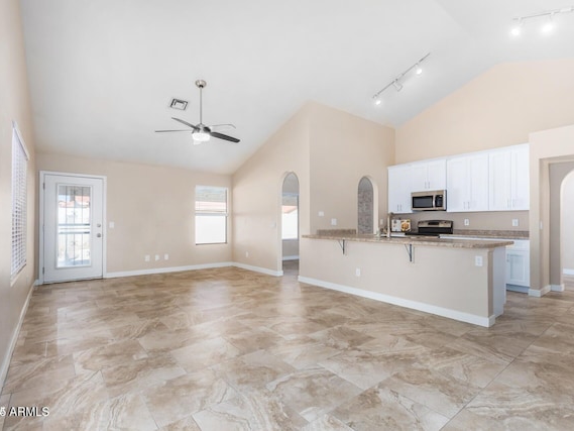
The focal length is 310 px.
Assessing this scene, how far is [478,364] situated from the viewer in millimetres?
2489

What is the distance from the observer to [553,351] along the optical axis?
107 inches

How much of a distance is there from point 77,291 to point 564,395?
6342mm

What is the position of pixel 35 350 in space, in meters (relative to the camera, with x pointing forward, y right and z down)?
(2.98, -2.29, 1.23)

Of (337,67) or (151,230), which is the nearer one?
(337,67)

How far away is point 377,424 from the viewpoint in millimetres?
1804

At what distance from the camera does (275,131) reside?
6.62 meters

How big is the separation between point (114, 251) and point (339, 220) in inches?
184

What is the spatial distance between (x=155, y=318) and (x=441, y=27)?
17.8ft

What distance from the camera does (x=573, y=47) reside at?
14.5 ft

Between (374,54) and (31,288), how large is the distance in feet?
21.6

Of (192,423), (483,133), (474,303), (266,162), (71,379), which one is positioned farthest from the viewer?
(266,162)

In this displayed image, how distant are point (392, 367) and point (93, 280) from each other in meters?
6.06

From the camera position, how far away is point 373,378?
7.65 ft

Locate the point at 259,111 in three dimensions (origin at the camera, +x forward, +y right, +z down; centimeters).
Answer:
(584, -49, -192)

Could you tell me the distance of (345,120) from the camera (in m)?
6.21

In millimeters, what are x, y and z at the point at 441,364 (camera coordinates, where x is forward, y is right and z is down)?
(2500, 1258, 1213)

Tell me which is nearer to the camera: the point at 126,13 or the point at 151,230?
the point at 126,13

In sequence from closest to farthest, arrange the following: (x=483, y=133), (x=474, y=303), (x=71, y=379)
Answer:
(x=71, y=379) → (x=474, y=303) → (x=483, y=133)

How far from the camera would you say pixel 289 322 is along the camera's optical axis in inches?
143

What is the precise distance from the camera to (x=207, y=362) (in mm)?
2650

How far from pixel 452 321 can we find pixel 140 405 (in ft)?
10.6
